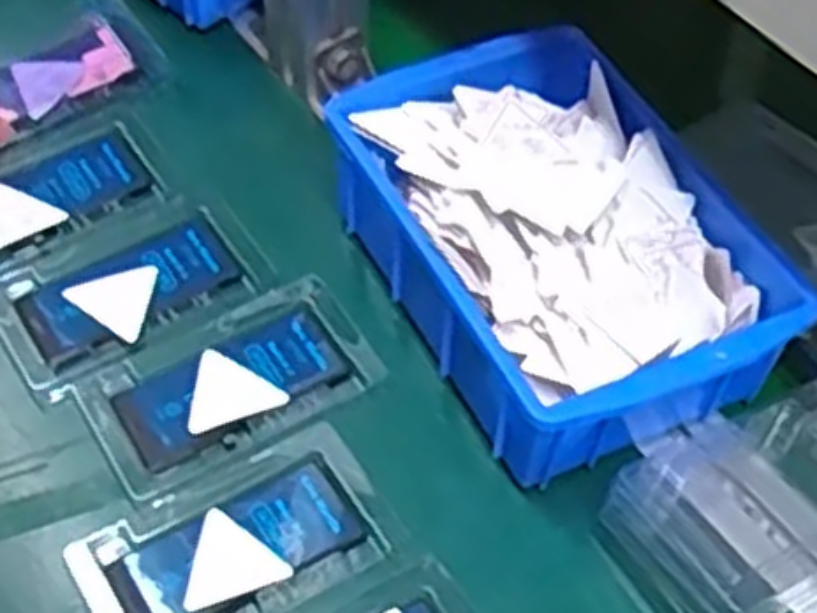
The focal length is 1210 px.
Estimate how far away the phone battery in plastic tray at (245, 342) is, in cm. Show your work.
Edge pixels: (109, 463), (357, 332)
Real size ≈ 12.6 cm
Apparent size = √((357 − 109)² + (463 − 332)²) = 280 px
Depth = focal length × real size ÷ apparent size = 1210 × 12.6 ÷ 280 = 54.5 cm
